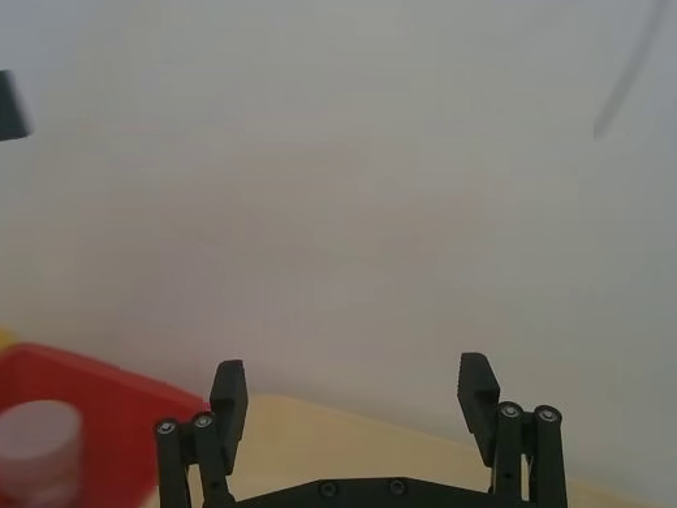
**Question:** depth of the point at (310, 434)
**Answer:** Close to 39.4 centimetres.

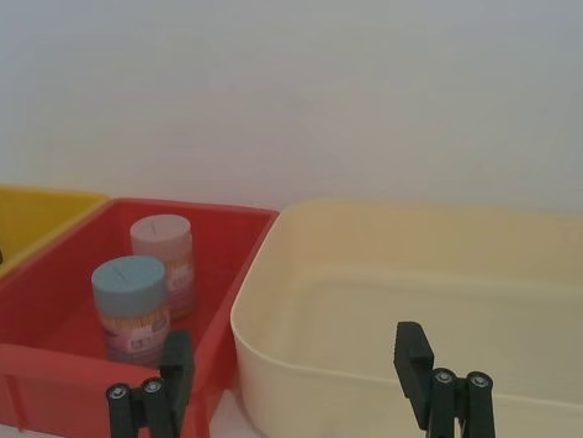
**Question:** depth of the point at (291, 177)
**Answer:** Close to 53.8 centimetres.

